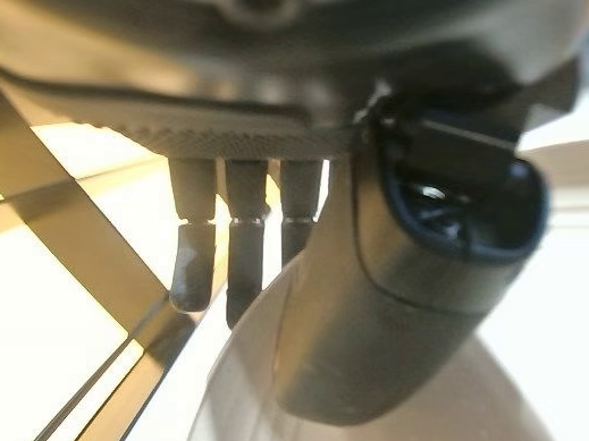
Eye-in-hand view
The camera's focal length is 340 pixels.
Question: quick q: the point at (x=226, y=408) under 6.6 centimetres from the cam?
Options: No | Yes
Answer: No

Question: Which one is more in the foreground, the point at (x=322, y=413) or the point at (x=394, y=31)?
Options: the point at (x=322, y=413) | the point at (x=394, y=31)
Answer: the point at (x=394, y=31)

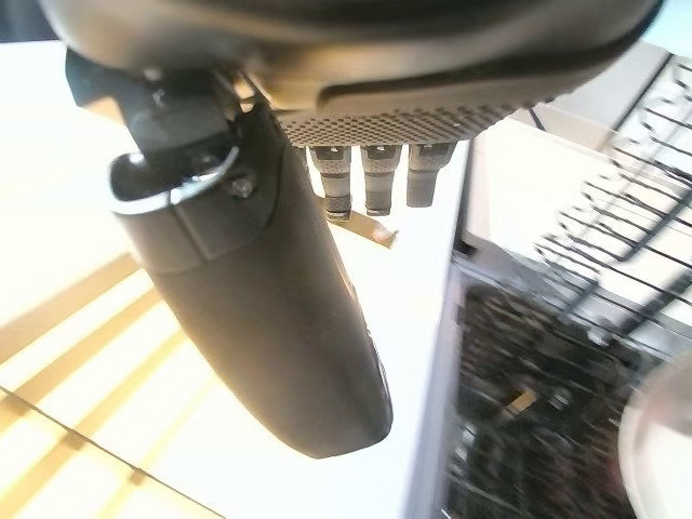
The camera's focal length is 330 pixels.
Question: quick q: the point at (x=337, y=258) under 5 centimetres from the cam?
Options: Yes | No
Answer: No

Question: Which one is more in the foreground, the point at (x=301, y=351) or the point at (x=204, y=145)?
Options: the point at (x=301, y=351) | the point at (x=204, y=145)
Answer: the point at (x=204, y=145)

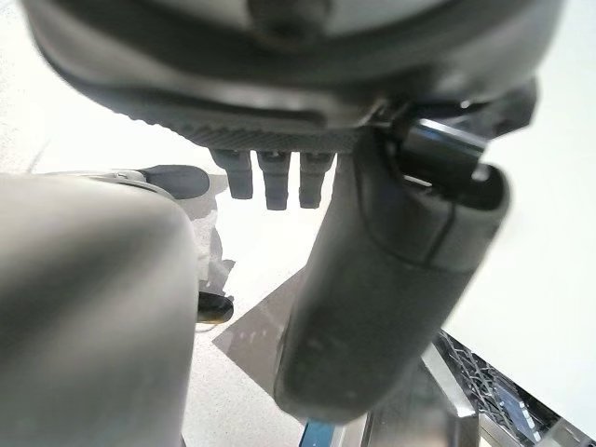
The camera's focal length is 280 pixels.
Question: quick q: the point at (x=472, y=42) under 8 centimetres from the cam?
Options: Yes | No
Answer: Yes

Question: Which one is more in the foreground, the point at (x=238, y=241) or the point at (x=44, y=74)?
Options: the point at (x=238, y=241) | the point at (x=44, y=74)
Answer: the point at (x=44, y=74)

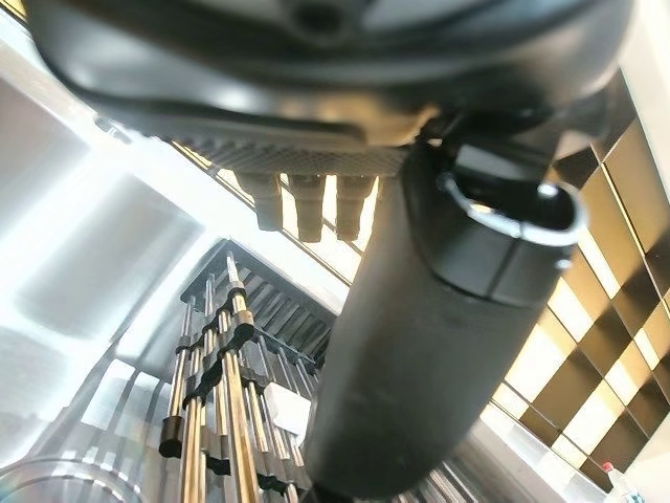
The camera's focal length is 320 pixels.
Question: quick q: the point at (x=384, y=220) under 13 centimetres from the cam?
Options: Yes | No
Answer: Yes

Question: Which one is more in the foreground, the point at (x=549, y=160) or the point at (x=469, y=425)?
Options: the point at (x=469, y=425) | the point at (x=549, y=160)
Answer: the point at (x=549, y=160)

